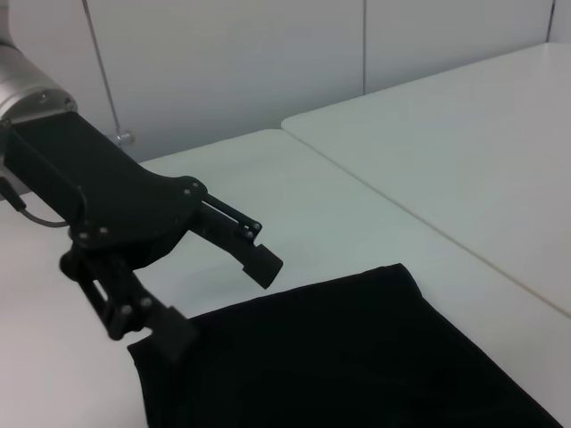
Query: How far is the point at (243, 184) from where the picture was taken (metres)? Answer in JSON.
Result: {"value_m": 0.658}
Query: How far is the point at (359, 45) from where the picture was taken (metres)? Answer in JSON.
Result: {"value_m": 0.868}
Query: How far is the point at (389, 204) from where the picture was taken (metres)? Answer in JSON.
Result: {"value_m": 0.582}
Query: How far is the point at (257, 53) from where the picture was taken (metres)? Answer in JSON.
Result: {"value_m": 0.806}
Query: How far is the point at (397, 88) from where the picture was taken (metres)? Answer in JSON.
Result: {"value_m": 0.888}
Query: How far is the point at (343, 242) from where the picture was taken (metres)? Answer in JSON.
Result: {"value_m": 0.527}
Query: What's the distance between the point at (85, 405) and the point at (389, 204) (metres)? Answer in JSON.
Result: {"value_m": 0.351}
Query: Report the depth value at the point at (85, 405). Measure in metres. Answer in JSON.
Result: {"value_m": 0.385}
